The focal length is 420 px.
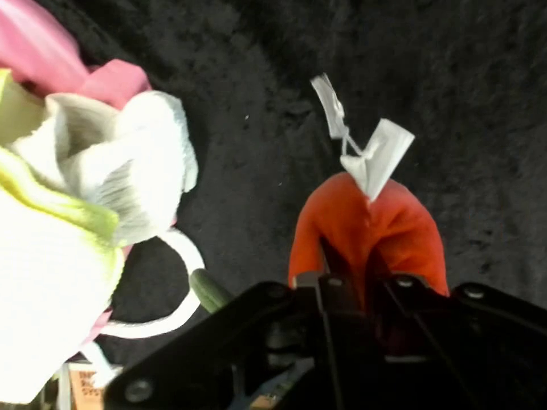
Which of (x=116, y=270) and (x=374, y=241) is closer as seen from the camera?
(x=374, y=241)

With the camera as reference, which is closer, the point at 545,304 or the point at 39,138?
the point at 39,138

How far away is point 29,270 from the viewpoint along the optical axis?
218 millimetres

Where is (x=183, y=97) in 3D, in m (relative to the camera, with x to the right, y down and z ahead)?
(-0.065, -0.078, 0.301)

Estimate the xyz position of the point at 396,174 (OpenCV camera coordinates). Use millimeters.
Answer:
(93, -23, 319)

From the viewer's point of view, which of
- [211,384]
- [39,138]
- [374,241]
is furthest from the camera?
[39,138]

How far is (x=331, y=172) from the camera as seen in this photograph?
12.64 inches

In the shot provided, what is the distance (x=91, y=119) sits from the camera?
0.27 m

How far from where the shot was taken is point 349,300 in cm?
11.7

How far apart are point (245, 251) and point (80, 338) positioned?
0.14m

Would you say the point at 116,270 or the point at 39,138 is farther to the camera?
the point at 116,270

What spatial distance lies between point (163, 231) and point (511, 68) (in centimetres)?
28.0

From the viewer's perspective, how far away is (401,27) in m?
0.28

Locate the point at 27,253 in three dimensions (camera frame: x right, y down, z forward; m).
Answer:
(-0.126, 0.025, 0.213)

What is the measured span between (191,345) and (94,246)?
14.7 centimetres

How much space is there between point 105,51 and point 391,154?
22.6 cm

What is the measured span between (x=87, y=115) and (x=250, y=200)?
132mm

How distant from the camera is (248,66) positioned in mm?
290

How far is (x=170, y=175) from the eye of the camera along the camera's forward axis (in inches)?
10.73

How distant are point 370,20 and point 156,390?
0.864 ft

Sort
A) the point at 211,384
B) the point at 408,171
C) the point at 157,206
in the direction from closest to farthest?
the point at 211,384 < the point at 157,206 < the point at 408,171

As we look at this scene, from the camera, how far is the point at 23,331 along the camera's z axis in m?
0.24

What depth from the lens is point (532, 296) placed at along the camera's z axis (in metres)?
0.36
